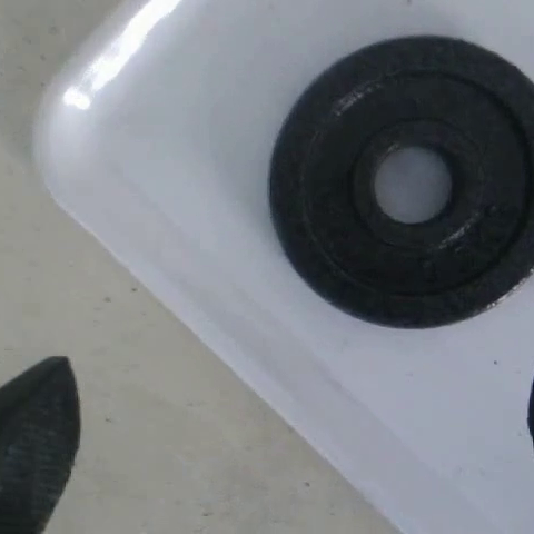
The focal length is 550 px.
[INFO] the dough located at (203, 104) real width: not in frame
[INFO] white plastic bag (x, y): no white plastic bag in this image
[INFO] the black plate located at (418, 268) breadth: 0.092 m
